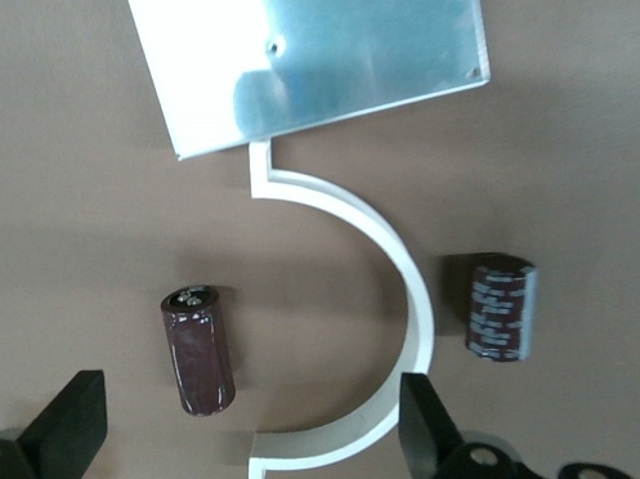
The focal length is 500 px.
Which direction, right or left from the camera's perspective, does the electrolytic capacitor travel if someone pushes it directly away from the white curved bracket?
left
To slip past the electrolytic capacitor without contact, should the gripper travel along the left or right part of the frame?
right
